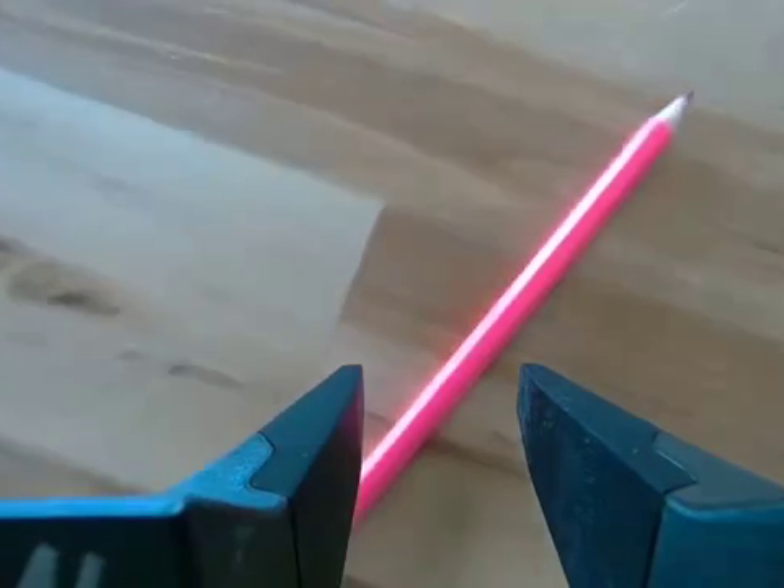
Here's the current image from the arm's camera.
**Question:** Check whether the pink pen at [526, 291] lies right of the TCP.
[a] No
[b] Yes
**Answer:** b

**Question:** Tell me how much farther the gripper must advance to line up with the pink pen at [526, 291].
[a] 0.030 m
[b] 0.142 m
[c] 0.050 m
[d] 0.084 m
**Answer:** a

